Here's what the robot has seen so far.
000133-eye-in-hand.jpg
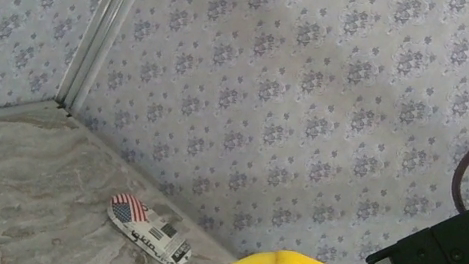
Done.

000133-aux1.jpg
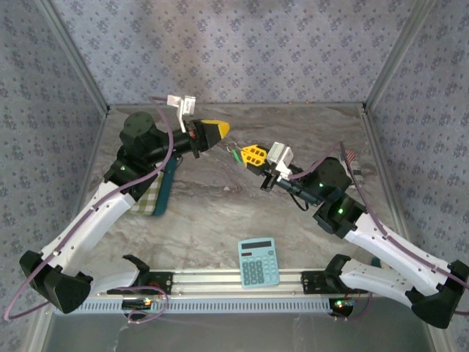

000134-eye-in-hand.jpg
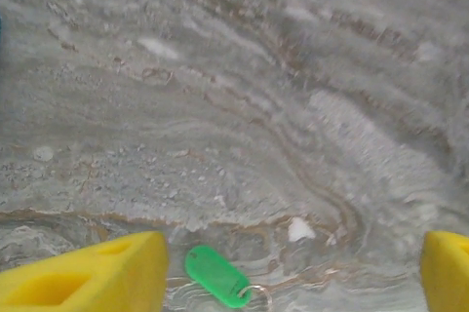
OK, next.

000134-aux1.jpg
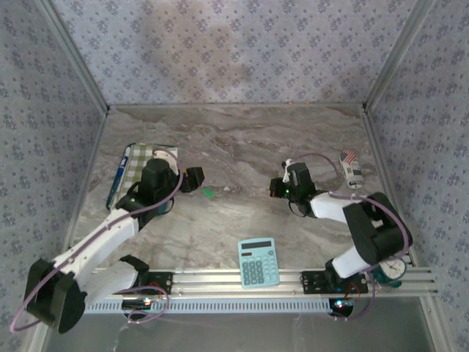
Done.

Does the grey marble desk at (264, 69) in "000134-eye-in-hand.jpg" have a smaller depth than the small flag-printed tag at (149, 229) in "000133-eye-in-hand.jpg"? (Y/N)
Y.

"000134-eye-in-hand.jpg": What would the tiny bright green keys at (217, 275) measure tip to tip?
2.0 inches.

